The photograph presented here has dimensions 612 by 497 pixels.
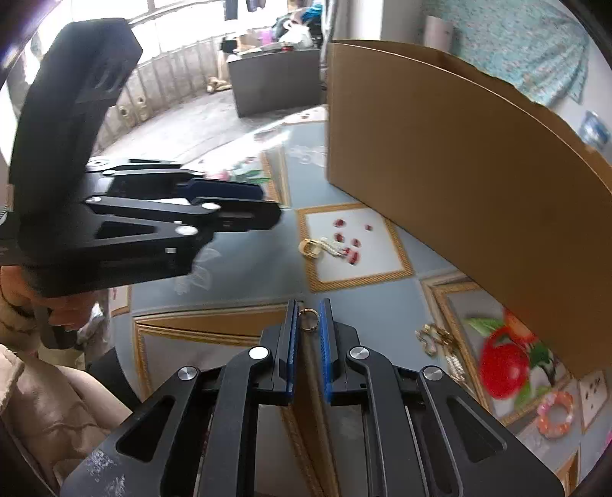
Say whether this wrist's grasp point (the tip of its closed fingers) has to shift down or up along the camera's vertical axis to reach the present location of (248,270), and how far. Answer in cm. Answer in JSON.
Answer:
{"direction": "up", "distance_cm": 2.5}

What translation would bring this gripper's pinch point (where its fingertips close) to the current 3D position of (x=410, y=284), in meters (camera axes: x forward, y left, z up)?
(0.003, -0.058, 0.017)

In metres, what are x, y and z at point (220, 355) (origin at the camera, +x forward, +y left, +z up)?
(0.111, 0.050, -0.056)

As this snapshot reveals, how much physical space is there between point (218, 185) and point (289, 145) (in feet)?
0.376

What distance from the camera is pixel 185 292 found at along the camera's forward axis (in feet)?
0.434

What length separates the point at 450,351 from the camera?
0.108 m

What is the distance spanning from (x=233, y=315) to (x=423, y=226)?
0.419 ft

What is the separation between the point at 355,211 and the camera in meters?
0.165

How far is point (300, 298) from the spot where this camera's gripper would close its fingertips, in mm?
13

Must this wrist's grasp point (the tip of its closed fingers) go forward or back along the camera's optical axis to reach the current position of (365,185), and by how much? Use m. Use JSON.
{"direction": "forward", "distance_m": 0.025}

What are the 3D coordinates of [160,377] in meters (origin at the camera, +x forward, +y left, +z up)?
(0.102, 0.090, -0.074)

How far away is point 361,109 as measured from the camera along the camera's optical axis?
4.41 inches

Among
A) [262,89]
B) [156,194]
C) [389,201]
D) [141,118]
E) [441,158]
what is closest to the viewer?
[441,158]

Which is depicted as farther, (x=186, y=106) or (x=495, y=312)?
(x=186, y=106)

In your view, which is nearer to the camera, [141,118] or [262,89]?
[262,89]

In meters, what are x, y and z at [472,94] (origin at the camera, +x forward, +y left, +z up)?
(0.063, -0.065, 0.065)

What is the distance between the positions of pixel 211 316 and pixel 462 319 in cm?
15.0

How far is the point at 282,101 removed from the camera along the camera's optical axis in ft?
3.970

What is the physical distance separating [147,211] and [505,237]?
0.565ft

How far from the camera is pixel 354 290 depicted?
0.132 metres

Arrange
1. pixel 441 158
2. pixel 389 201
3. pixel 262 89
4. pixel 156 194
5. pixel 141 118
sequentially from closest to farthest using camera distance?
pixel 441 158 → pixel 156 194 → pixel 389 201 → pixel 262 89 → pixel 141 118

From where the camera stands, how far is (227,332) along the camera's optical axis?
119 millimetres

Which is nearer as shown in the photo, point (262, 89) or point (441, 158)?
point (441, 158)

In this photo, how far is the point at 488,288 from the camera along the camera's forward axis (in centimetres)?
12.2

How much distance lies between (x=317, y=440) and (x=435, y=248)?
0.442ft

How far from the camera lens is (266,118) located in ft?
3.918
